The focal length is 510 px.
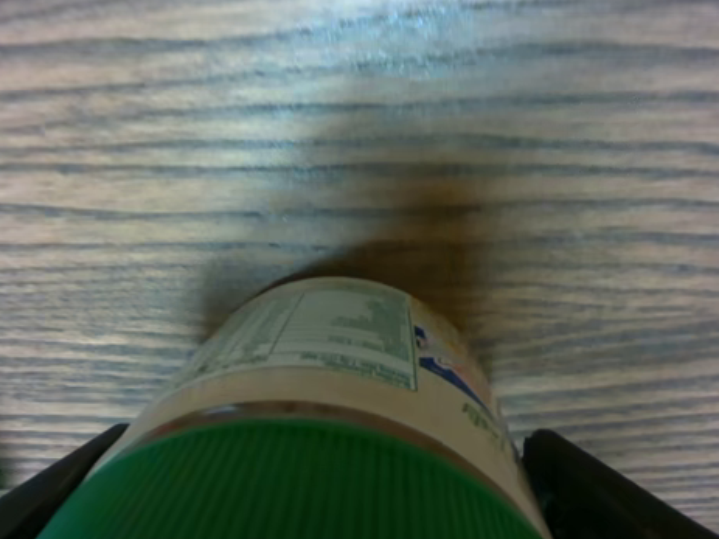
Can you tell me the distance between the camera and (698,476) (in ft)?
0.389

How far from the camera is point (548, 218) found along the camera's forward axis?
10.7 cm

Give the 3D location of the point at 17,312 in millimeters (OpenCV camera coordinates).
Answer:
(-82, 10, 117)

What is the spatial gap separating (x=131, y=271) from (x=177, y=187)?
23mm

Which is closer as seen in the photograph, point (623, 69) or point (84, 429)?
point (623, 69)

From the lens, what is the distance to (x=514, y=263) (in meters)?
0.109

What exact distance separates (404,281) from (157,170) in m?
0.059

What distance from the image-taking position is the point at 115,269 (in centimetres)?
11.4

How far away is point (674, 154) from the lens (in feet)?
0.336

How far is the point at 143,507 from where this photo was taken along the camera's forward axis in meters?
0.051

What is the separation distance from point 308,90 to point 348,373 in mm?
61

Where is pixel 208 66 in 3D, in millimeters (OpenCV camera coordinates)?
(-31, -42, 102)

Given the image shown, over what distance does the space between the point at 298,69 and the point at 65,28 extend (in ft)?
0.164

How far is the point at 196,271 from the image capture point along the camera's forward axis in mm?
113

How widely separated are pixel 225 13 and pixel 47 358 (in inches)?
3.58

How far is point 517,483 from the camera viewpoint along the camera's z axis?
69 mm

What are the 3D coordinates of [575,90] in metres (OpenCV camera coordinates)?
(0.042, -0.035, 0.100)

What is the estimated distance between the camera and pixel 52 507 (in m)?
0.063

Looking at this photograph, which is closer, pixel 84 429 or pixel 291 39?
pixel 291 39

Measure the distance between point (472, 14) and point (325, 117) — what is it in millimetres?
35
